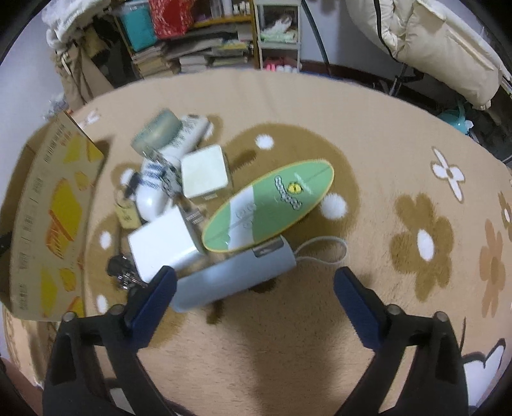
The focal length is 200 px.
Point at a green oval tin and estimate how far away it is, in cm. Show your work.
Position in the image: (272, 205)
Endpoints: (251, 182), (284, 230)
Size in the image = √((284 − 251)² + (230 − 182)²) = 58 px
Real size ≈ 5.6 cm
Depth = focal length × real size / size in the image = 200 × 5.6 / 58 = 19.3 cm
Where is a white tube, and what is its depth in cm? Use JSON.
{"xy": [154, 186], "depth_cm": 17.2}
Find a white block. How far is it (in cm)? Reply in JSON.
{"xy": [163, 243], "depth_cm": 15.7}
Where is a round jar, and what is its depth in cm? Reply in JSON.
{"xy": [160, 128], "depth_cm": 17.6}
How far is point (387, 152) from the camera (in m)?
0.201
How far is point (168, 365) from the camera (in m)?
0.133
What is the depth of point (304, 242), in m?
0.169
